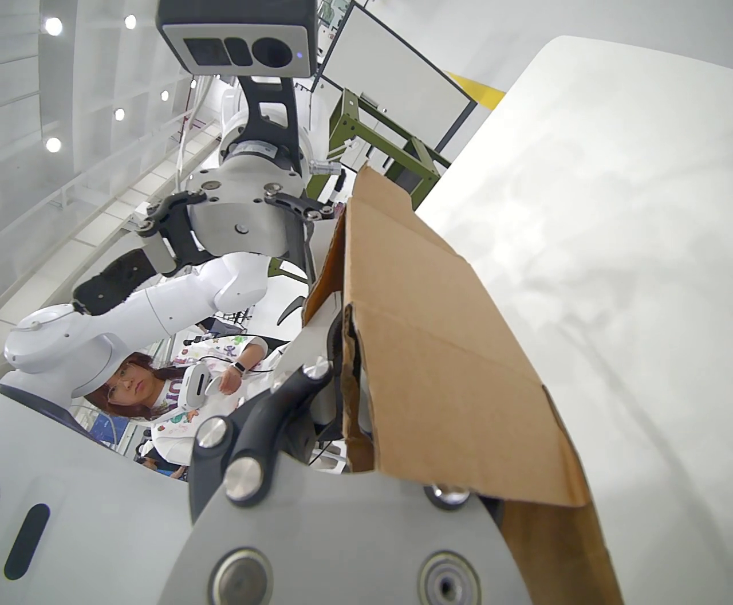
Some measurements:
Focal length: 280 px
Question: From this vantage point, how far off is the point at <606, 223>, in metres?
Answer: 0.23

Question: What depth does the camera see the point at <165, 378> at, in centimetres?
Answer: 92

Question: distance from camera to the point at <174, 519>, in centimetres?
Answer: 35

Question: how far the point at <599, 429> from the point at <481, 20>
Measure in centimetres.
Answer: 231

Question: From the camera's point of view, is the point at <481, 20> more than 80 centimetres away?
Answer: Yes.

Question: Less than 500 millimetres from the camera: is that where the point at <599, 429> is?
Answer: Yes.

